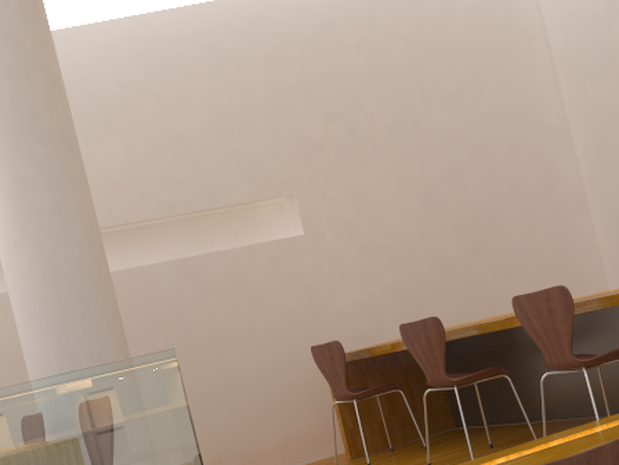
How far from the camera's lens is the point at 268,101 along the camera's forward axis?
306 inches

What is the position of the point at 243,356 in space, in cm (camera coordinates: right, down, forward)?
(-39, 75, 740)

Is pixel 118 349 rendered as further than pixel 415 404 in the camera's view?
No

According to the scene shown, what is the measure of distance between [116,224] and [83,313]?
2155mm

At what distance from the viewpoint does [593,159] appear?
8529 mm

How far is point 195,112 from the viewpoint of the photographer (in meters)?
7.57

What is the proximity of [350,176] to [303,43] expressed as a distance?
0.89 metres

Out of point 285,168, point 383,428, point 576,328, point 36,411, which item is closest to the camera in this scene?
point 36,411

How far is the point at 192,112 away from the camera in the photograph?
7.56 meters

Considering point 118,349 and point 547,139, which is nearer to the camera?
point 118,349

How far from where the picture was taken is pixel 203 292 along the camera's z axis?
24.2 ft

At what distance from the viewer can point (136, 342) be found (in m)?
7.15

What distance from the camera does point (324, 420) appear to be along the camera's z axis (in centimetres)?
753

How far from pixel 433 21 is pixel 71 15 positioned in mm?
2421

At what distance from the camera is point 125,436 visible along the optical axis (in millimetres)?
3290

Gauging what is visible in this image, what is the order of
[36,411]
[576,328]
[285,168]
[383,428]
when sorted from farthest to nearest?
1. [285,168]
2. [383,428]
3. [576,328]
4. [36,411]

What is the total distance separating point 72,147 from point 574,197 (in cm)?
439

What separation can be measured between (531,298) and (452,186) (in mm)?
3527

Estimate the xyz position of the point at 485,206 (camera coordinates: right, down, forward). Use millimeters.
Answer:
(1198, -174, 8303)

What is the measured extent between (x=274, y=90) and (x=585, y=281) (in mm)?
2585

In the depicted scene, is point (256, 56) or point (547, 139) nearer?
point (256, 56)

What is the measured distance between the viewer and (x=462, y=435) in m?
6.83

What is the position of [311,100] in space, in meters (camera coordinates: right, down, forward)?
(0.02, -0.83, 7.91)
